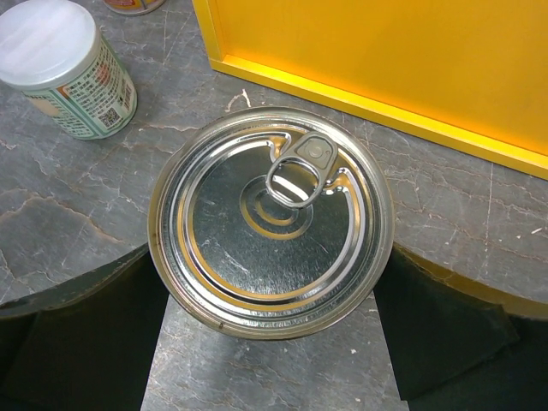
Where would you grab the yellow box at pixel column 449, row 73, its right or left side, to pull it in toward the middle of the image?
left
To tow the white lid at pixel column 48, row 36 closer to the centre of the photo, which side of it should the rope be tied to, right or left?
right
